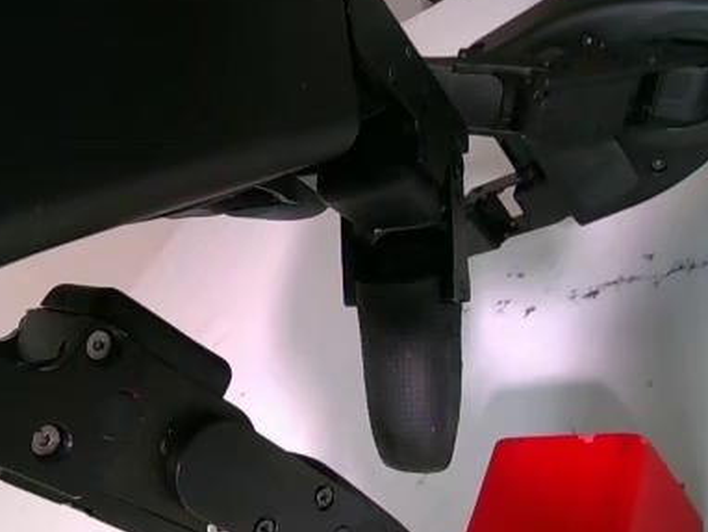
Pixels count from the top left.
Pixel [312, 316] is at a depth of 40.0 centimetres.
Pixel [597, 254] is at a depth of 32.4 centimetres.
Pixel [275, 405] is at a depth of 36.6 centimetres.
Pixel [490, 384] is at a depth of 30.4 centimetres.
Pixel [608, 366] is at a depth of 28.0 centimetres.
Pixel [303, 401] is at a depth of 35.6 centimetres.
